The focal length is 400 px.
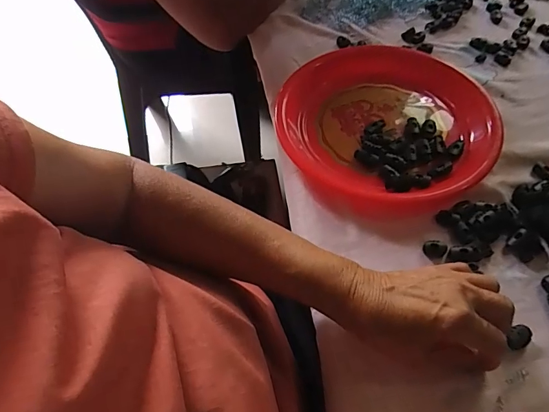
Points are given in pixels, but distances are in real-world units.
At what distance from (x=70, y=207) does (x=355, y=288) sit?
0.753ft

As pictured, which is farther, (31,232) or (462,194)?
(462,194)

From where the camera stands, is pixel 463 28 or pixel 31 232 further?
pixel 463 28

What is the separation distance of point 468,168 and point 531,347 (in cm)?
18.8

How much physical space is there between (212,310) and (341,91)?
363 millimetres

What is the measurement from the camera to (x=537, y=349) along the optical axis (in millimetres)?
351

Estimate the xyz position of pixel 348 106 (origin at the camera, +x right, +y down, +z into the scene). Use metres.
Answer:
(0.095, -0.128, 0.525)

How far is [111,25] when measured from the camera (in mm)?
742

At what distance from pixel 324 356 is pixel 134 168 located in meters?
0.236

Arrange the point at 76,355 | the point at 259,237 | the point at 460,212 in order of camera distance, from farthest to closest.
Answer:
the point at 460,212 > the point at 259,237 > the point at 76,355

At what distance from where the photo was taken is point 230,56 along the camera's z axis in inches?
31.24

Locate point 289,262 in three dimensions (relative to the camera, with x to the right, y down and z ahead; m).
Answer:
(0.012, 0.046, 0.326)

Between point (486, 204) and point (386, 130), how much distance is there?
0.461 ft

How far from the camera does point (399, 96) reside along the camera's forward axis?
0.532m

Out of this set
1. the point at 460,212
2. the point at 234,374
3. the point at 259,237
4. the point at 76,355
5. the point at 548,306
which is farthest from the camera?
the point at 460,212

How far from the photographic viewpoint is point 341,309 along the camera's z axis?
1.051ft

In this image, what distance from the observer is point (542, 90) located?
21.01 inches

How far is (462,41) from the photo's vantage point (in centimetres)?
59.7

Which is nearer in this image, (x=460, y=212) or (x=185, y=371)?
(x=185, y=371)

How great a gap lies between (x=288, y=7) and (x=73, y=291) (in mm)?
587

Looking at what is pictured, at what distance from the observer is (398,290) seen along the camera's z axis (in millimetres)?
318

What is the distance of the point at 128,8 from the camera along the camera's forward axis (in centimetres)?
70.5

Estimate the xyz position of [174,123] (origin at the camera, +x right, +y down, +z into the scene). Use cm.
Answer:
(-29.9, -24.6, 119.9)
